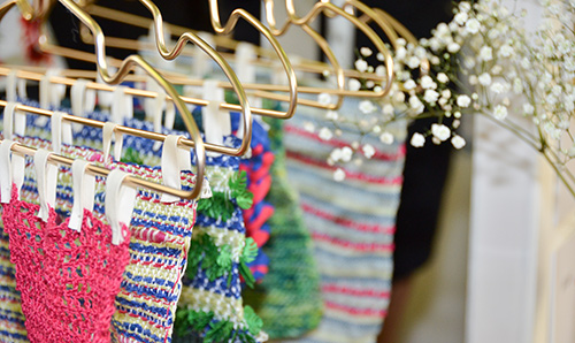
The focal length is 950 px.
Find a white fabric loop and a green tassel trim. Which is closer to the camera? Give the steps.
White fabric loop: pixel (119, 204), depth ~ 71.3 cm
Green tassel trim: pixel (225, 200), depth ~ 84.0 cm
Depths: 71.3 < 84.0
Closer to the camera: white fabric loop
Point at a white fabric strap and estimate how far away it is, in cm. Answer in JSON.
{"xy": [214, 114], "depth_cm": 84.7}
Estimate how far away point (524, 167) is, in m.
1.207
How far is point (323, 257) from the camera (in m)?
1.127
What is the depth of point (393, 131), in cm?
104.2
